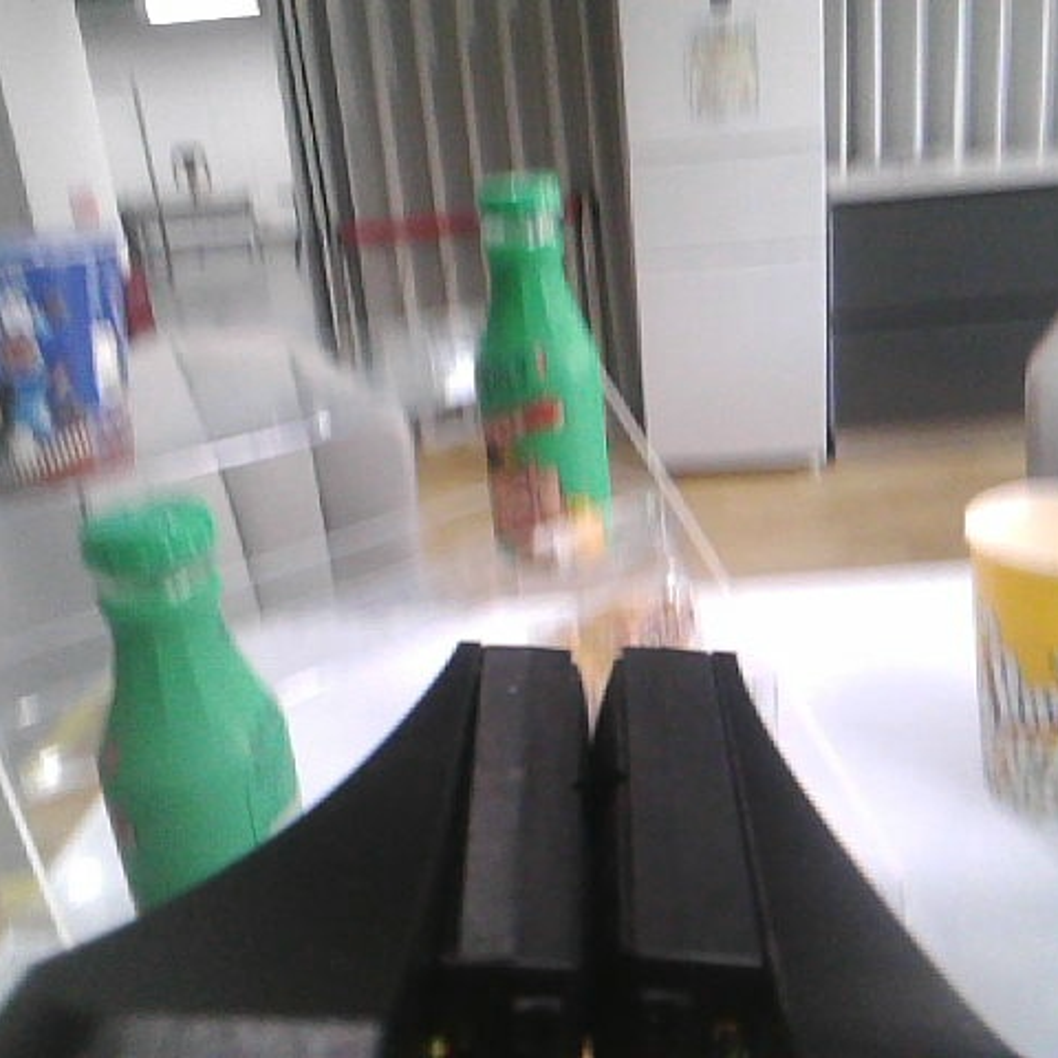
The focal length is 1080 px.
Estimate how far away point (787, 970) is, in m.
0.070
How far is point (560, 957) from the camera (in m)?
0.073
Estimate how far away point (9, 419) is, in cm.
45.9
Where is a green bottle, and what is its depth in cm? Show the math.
Location: (538, 358)
Edge pixels: (526, 171), (552, 556)
Apparent size = √((552 − 526)² + (556 − 171)²) = 386 px
Actual size ≈ 18.9 cm
Depth = focal length × actual size ÷ apparent size = 1080 × 18.9 ÷ 386 = 52.9 cm
